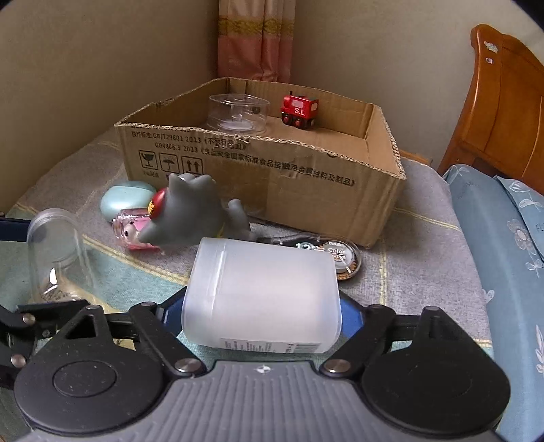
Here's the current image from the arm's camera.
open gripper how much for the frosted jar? Looks like 0.073 m.
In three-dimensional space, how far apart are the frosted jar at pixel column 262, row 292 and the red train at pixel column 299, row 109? It comes to 0.297 m.
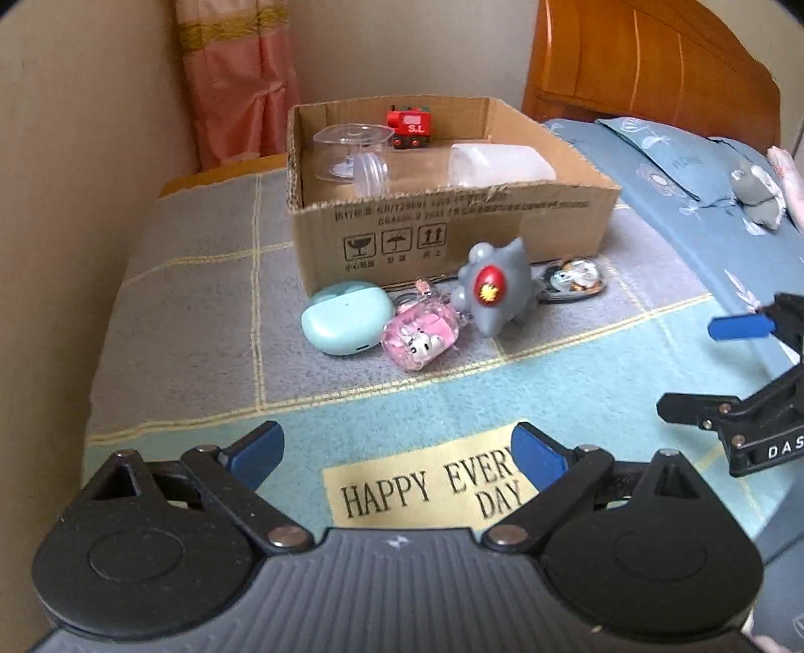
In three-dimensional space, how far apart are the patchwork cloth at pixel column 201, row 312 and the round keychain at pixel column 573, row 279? It comes to 0.282 m.
